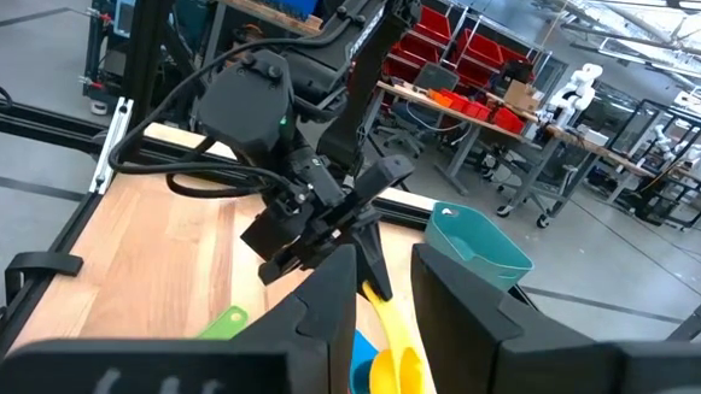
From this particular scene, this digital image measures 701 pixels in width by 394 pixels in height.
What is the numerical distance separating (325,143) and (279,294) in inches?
12.42

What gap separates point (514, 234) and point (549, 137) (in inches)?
38.73

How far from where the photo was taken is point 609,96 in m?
4.926

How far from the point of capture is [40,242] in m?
1.421

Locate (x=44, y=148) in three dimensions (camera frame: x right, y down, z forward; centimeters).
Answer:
(-152.5, -24.0, 189.2)

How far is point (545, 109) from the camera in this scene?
3.465 metres

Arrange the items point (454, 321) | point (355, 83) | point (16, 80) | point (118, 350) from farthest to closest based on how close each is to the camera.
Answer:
point (16, 80)
point (355, 83)
point (454, 321)
point (118, 350)

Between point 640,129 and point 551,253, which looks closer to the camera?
point 551,253

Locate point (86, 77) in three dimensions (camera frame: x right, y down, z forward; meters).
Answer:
(-1.618, -0.731, 2.329)

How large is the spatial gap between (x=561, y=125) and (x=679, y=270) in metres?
2.599

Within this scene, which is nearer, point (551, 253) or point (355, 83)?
point (355, 83)

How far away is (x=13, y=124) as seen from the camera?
566 mm

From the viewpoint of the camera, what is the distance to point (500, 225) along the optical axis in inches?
137.04

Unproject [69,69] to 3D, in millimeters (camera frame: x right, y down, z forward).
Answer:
(-2033, -925, 2746)

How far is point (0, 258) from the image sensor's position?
1.307 meters

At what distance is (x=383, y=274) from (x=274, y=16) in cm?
242.0

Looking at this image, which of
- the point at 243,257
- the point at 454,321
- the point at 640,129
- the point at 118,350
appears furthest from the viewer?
the point at 640,129

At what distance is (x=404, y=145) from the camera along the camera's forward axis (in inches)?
169.40

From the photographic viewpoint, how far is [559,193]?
3892mm

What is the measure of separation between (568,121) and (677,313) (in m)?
1.858

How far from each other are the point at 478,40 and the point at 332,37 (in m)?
4.846

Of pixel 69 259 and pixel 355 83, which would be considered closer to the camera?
pixel 69 259

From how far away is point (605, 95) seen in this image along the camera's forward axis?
4952mm
